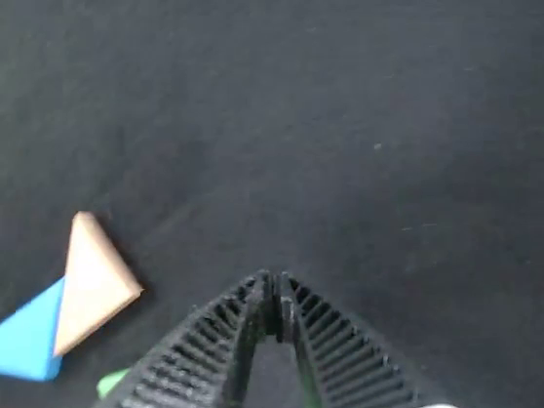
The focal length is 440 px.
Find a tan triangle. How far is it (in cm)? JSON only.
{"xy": [100, 283], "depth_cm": 15.0}
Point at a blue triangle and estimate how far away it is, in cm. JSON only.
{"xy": [29, 332], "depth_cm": 15.2}
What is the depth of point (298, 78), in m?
0.16
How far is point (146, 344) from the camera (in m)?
0.16
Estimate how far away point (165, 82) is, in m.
0.16
